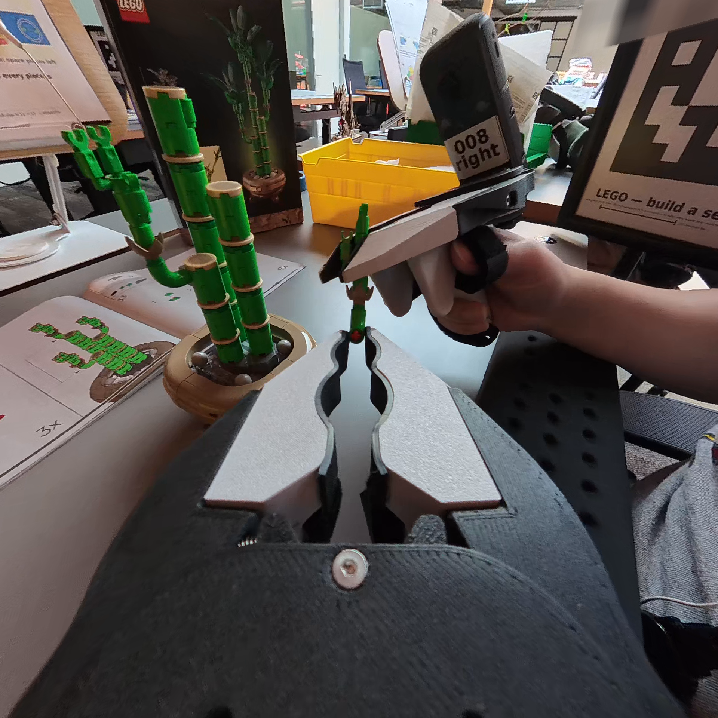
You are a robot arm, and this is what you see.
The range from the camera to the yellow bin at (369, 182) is 46 centimetres.
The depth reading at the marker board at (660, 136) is 39 centimetres.
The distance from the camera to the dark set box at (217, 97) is 37 centimetres.
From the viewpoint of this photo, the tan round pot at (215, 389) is 18 centimetres away.
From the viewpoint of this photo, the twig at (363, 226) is 15 centimetres away.
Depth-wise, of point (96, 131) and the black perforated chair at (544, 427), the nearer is point (96, 131).
